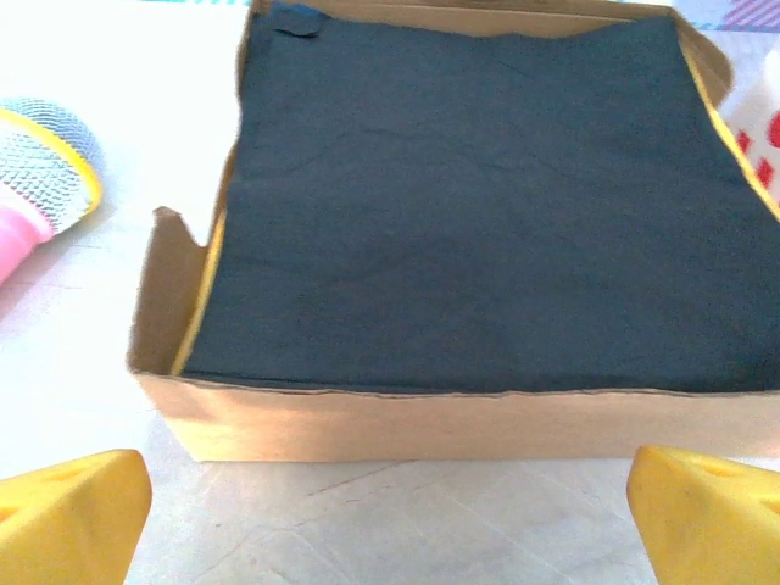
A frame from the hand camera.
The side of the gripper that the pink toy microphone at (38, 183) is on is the left.
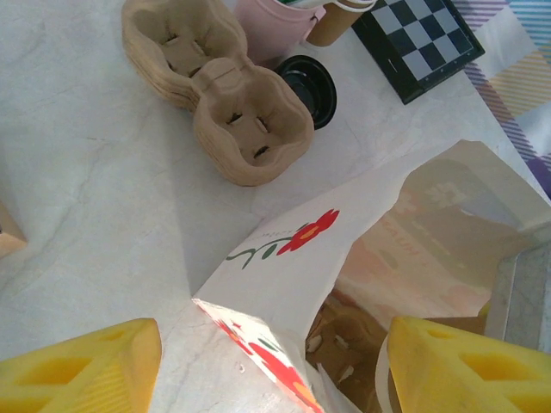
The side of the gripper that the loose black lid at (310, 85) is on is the right.
